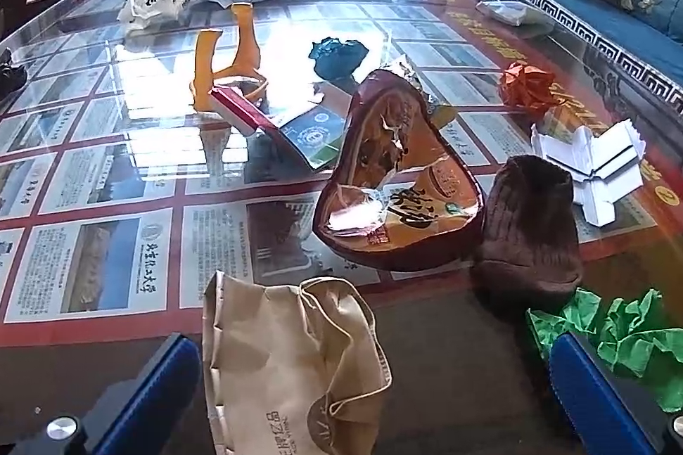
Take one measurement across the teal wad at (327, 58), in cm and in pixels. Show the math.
Real size ≈ 4.5 cm
Edges: (308, 56), (360, 63)
Apparent size = √((360 − 308)² + (63 − 56)²) = 52 px
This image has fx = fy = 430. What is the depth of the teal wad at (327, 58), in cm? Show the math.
Distance from the camera = focal length × real size ÷ apparent size = 430 × 4.5 ÷ 52 = 37.2 cm
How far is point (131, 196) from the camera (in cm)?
23.2
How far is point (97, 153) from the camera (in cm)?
25.9
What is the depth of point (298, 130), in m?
0.28
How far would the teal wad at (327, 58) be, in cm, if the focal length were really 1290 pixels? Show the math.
Distance from the camera = focal length × real size ÷ apparent size = 1290 × 4.5 ÷ 52 = 111.6 cm
